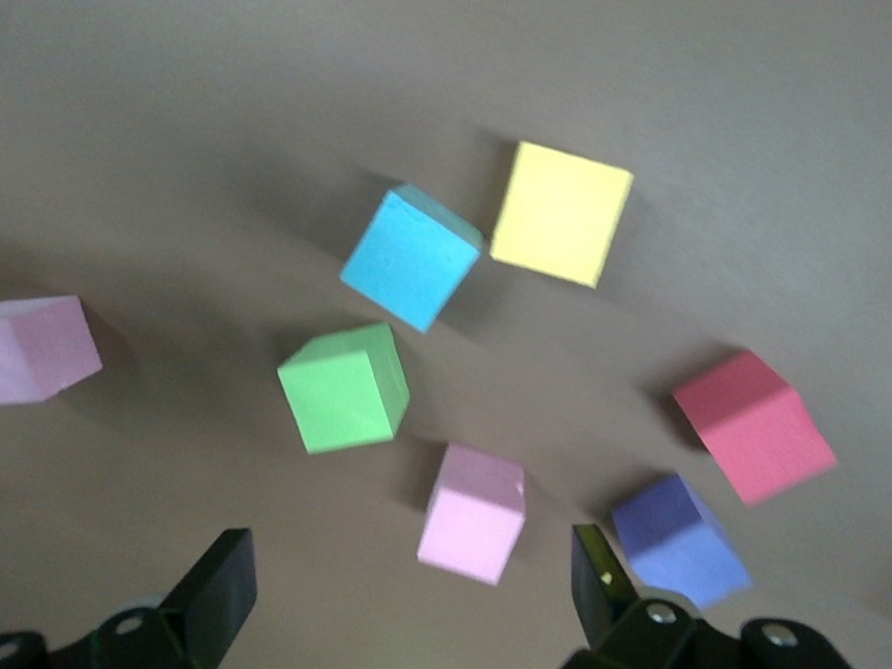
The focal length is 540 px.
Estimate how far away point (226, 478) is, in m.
0.439
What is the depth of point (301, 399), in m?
0.333
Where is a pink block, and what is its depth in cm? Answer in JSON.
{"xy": [478, 508], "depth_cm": 35.6}
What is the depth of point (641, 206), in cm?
33.8
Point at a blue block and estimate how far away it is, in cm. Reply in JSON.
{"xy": [416, 251], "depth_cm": 30.1}
